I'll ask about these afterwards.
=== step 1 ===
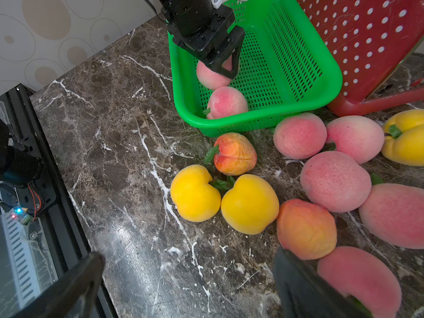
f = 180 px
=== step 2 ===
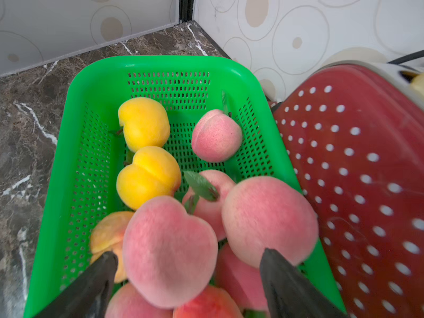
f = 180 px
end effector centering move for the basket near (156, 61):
5.2 centimeters to the left, 8.8 centimeters up
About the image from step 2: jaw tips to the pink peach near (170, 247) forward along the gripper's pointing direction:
2.5 centimeters
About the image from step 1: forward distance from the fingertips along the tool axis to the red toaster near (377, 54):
22.1 centimeters
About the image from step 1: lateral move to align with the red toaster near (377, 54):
26.0 centimeters to the right
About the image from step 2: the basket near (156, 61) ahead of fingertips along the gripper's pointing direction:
23.7 centimeters
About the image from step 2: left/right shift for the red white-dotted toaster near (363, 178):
14.2 centimeters to the right
